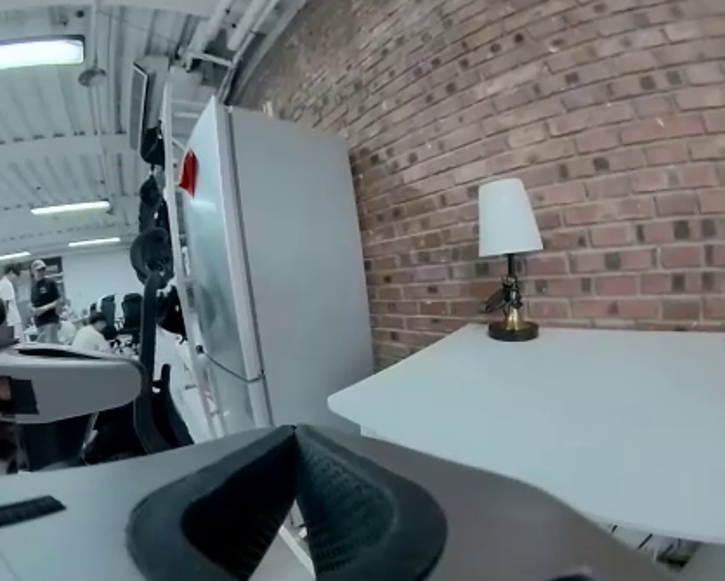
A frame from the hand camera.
Of the surface at <255, 399> and the surface at <148, 141>, the one farther from the camera is the surface at <148, 141>.
The distance from the camera to the surface at <118, 233> is 327.8 centimeters.
The z-distance from the camera to the surface at <481, 434> is 32.0 centimeters.
The range from the camera to the surface at <418, 89> is 84.5 centimeters.
